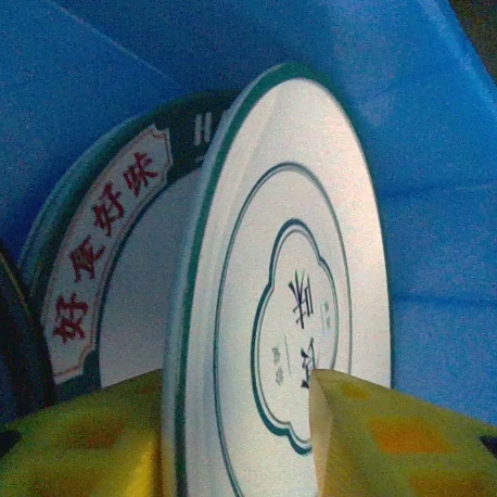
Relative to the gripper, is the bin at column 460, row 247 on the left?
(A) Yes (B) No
B

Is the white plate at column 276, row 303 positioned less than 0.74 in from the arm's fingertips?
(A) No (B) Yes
A

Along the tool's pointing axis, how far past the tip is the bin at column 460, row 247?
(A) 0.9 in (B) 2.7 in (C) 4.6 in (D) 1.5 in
C

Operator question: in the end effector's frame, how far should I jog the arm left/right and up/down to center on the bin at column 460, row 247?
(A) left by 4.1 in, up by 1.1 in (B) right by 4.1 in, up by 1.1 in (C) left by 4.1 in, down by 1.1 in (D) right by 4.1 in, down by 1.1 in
D

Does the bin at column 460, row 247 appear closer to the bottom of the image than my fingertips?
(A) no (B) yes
A

